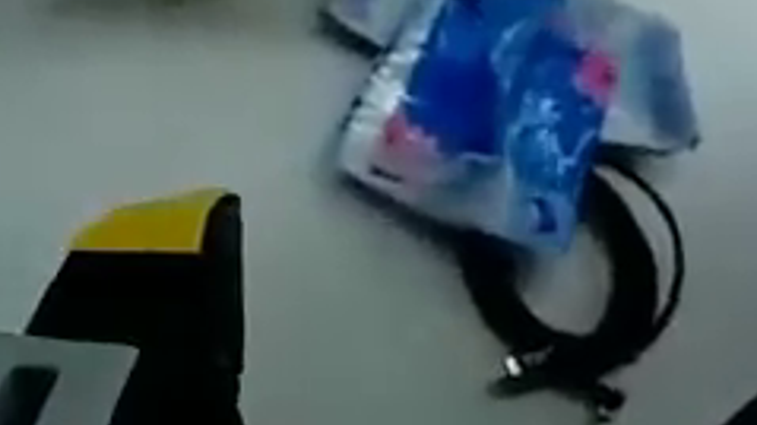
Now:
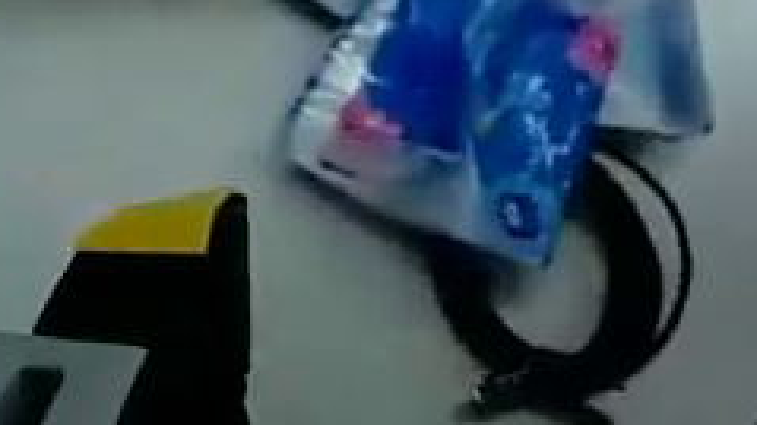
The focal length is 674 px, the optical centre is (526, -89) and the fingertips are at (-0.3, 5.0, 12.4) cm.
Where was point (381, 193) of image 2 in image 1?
[422, 196]
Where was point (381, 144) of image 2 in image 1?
[422, 154]
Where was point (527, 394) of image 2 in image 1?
[550, 373]
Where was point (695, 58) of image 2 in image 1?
[681, 84]
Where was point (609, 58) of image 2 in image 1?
[608, 84]
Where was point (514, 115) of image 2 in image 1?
[531, 131]
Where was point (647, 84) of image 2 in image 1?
[640, 106]
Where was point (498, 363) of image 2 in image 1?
[522, 344]
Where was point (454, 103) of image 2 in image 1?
[488, 115]
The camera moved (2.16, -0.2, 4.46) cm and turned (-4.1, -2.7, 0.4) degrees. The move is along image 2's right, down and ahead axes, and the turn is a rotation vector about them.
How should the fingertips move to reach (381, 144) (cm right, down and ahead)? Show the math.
Same point in image 1: (422, 154)
Lens distortion: large, but it has little effect on this depth
Without the rotation = (422, 154) rotated by (4.1, 2.7, -0.4) degrees = (458, 100)
Parallax in x = 458 - 381 = 77 px
Pixels from centre = 458 - 526 = -68 px
Depth = (focal length * move right - pixels from centre * move ahead) / parallax = (674 * 2.16 - (-68) * 4.46) / 77 = (1455.84 - (-303.28)) / 77 = 1759.12 / 77 = 22.8 cm
Right of the camera: about -5.2 cm
Down from the camera: about 8.4 cm
From the fingertips = (right, down, depth) - fingertips = (-5.2, 8.4, 22.8) - (-0.3, 5.0, 12.4) = (-4.9, 3.4, 10.4) cm
Between the fingers? no
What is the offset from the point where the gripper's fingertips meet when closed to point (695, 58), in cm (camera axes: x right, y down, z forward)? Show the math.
Same point in image 1: (681, 84)
Lens distortion: too large to triangulate
Depth by eye: about 33.6 cm
Right of the camera: about 8.7 cm
Down from the camera: about 7.6 cm
From the fingertips = (right, down, depth) - fingertips = (8.7, 7.6, 33.6) - (-0.3, 5.0, 12.4) = (9.0, 2.6, 21.2) cm
Between the fingers? no
